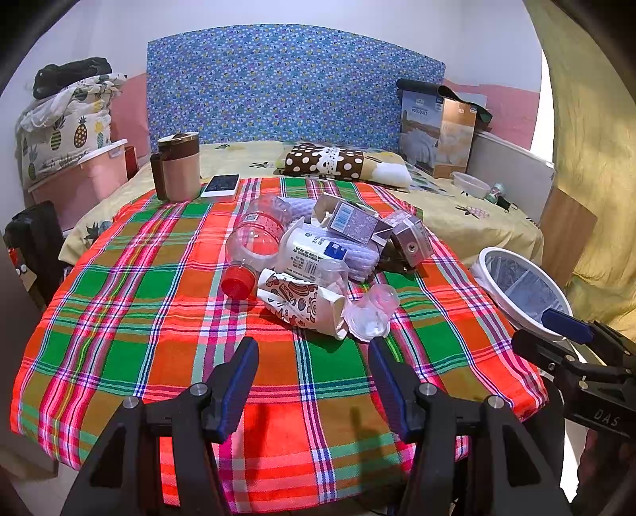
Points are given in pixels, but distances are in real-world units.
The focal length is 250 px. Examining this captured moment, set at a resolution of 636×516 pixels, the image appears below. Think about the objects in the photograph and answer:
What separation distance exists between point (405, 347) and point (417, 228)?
140 mm

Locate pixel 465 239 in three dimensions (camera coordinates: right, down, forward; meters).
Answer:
(0.518, -0.134, 0.736)

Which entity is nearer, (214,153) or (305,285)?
(305,285)

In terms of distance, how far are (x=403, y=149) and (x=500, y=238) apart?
3.097ft

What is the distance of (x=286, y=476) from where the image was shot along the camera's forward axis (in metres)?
0.110

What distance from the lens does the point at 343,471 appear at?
11.4cm

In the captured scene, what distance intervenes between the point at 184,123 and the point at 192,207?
1225 millimetres

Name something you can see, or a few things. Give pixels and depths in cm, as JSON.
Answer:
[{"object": "red cap", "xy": [238, 282], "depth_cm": 21.2}, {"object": "crumpled paper cup", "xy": [301, 301], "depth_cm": 19.5}, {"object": "table", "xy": [119, 317], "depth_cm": 19.5}, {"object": "white labelled bottle", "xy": [310, 249], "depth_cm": 23.7}, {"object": "mug", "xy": [177, 167], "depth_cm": 37.6}, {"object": "phone", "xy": [221, 185], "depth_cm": 46.7}]

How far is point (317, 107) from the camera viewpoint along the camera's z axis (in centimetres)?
123.0

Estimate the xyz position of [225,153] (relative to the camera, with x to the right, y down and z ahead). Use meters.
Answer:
(-0.466, -0.638, 1.077)

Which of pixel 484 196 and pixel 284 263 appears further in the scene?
pixel 484 196

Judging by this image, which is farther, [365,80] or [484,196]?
[365,80]

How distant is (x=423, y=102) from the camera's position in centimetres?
103.4

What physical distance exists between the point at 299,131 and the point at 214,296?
55.61 inches

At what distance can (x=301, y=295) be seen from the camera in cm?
19.4

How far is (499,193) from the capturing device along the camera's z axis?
992 millimetres

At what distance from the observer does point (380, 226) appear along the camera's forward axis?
0.274 m

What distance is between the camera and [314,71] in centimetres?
107.2
